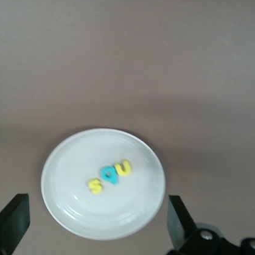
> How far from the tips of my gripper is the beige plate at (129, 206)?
26.9 cm
